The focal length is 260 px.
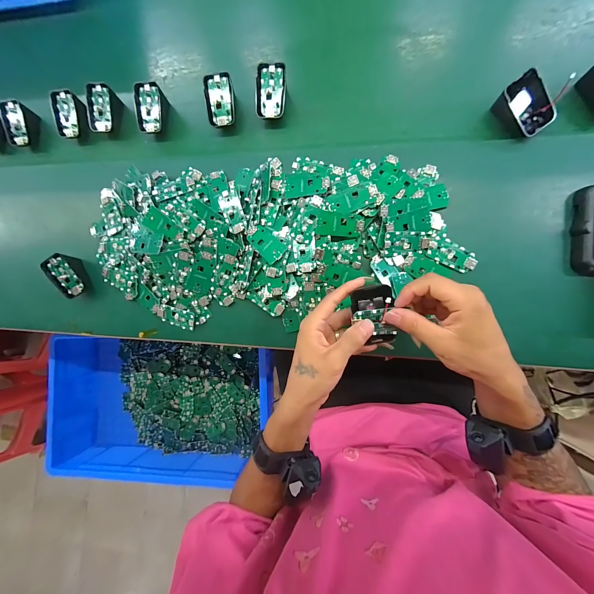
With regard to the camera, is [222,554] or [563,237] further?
[563,237]

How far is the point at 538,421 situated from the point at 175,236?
0.488m

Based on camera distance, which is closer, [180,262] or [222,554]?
[222,554]

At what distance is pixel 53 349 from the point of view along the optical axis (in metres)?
0.739

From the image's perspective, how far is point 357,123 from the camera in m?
0.609

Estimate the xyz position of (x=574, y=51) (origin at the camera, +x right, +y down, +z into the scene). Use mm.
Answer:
(368, -325, 350)

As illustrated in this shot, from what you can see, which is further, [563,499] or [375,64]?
[375,64]

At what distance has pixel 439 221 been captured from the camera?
352 millimetres

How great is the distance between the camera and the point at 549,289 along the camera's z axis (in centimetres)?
34.6

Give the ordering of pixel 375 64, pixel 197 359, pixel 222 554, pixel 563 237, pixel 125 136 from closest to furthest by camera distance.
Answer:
1. pixel 222 554
2. pixel 563 237
3. pixel 125 136
4. pixel 375 64
5. pixel 197 359

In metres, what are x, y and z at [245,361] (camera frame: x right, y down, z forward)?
(-0.149, 0.188, 0.769)

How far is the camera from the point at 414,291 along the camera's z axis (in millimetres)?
258

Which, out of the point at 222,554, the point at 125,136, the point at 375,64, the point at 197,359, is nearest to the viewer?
the point at 222,554

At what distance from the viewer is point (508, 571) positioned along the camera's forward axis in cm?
20.8

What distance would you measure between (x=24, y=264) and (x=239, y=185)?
38.3cm

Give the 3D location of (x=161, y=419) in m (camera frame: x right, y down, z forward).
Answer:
(-0.390, 0.352, 0.760)

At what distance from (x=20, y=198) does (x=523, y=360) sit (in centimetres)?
86.4

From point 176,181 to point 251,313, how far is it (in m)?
0.235

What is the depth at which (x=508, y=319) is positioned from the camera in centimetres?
37.3

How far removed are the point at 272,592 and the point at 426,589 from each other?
0.398 ft

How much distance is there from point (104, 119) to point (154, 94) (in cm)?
10.4

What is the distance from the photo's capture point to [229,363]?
30.33 inches

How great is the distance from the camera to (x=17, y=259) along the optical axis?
44.0cm
